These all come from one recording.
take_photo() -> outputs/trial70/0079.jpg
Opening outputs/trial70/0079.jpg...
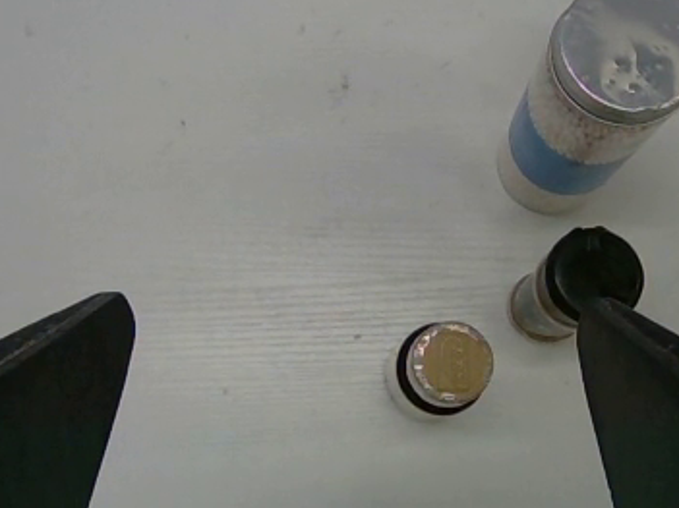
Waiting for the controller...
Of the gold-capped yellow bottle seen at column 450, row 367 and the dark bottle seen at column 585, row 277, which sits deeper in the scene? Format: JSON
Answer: {"estimate": "dark bottle"}
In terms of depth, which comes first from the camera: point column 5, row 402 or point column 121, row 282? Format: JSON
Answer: {"estimate": "point column 5, row 402"}
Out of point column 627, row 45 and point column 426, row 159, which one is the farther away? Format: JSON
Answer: {"estimate": "point column 426, row 159"}
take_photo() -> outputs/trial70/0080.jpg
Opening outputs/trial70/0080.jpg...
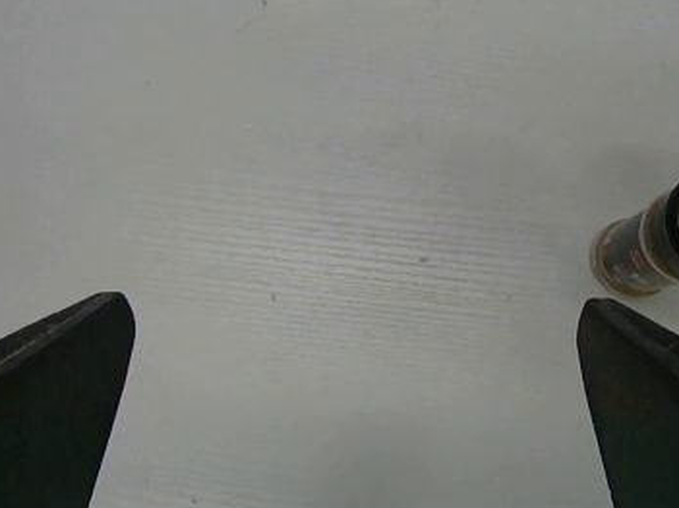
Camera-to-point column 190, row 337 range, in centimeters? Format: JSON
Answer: {"estimate_cm": 36.8}
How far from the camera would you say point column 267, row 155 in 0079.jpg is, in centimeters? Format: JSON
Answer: {"estimate_cm": 42.9}
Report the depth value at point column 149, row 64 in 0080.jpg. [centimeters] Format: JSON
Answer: {"estimate_cm": 38.8}
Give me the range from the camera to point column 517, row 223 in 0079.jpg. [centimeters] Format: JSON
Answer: {"estimate_cm": 41.4}
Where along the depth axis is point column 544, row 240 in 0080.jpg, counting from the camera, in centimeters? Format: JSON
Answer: {"estimate_cm": 36.7}
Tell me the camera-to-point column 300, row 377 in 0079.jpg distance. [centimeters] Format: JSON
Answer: {"estimate_cm": 40.3}
